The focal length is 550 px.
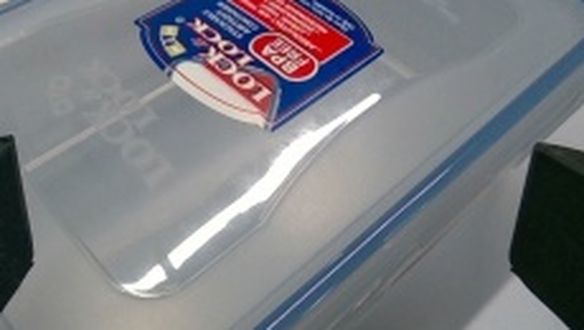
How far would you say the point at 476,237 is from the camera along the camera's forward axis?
0.652ft

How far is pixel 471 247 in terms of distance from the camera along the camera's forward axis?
19.5 cm

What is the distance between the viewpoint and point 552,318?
183 millimetres

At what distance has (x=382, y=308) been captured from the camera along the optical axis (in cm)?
17.6
